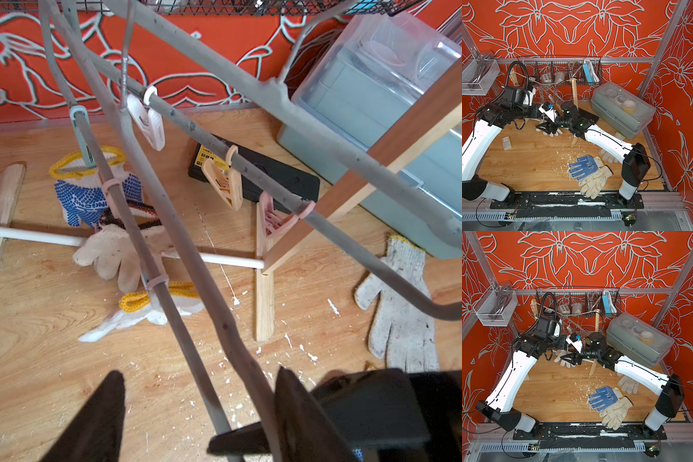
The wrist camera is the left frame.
Input: How far sideways must you move the gripper to be aligned with the off-white glove seen at [115, 251]?
Output: Left: 12.6 cm
Input: Determine if the end effector, advanced 20 cm along its pointing direction, would still be short of the off-white glove seen at [115, 251].
Output: Yes
